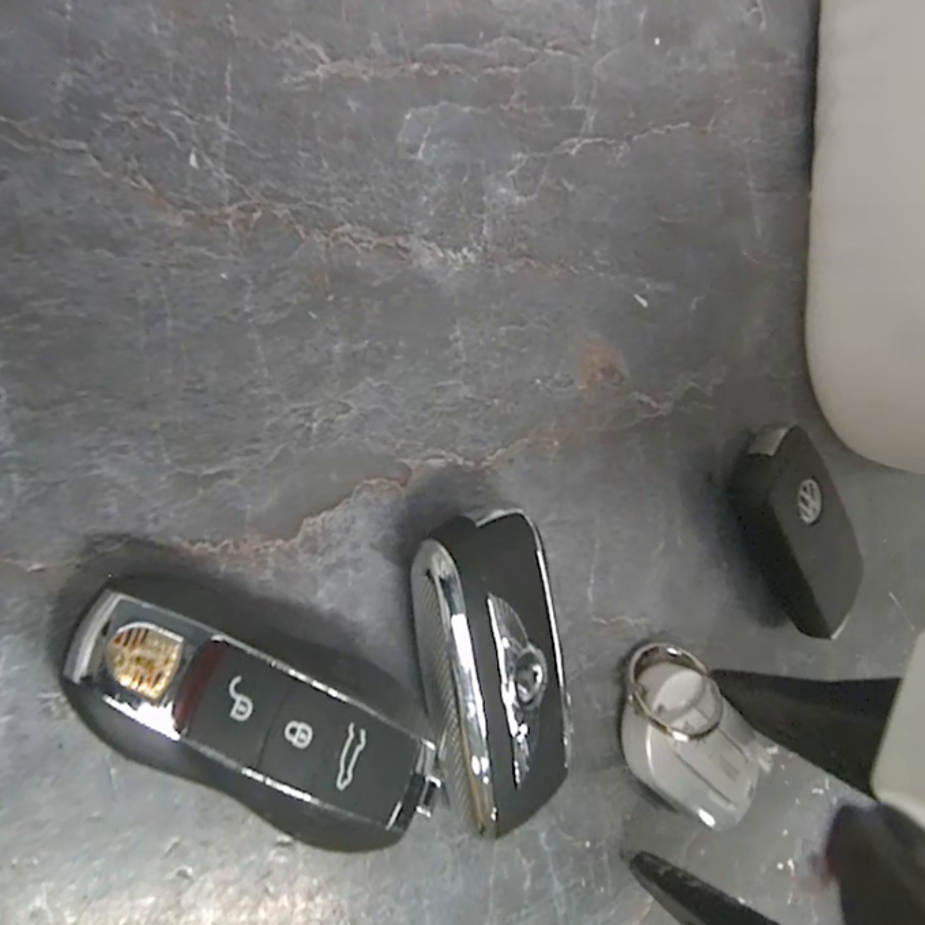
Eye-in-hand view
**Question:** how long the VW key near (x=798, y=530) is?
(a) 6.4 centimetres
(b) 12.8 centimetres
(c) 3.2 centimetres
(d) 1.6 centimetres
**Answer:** (a) 6.4 centimetres

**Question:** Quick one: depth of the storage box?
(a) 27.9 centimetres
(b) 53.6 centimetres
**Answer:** (a) 27.9 centimetres

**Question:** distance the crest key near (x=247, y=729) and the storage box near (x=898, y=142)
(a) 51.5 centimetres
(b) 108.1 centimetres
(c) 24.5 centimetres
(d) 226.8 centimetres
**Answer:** (c) 24.5 centimetres

